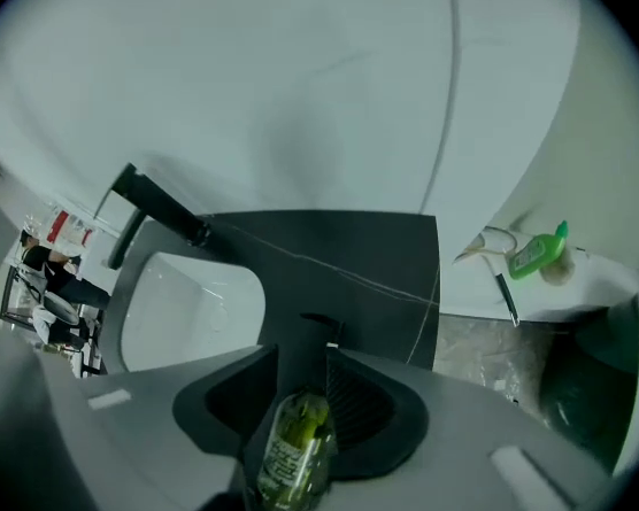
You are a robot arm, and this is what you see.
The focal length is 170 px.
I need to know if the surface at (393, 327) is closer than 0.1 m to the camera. No
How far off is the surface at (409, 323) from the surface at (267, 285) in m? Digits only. 0.19
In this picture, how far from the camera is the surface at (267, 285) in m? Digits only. 0.23
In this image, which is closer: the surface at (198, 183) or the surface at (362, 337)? surface at (362, 337)
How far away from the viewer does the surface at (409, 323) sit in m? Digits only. 0.18
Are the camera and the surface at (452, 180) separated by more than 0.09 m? Yes
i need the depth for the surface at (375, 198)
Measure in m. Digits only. 0.21
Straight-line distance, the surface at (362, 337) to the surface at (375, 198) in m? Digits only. 0.17
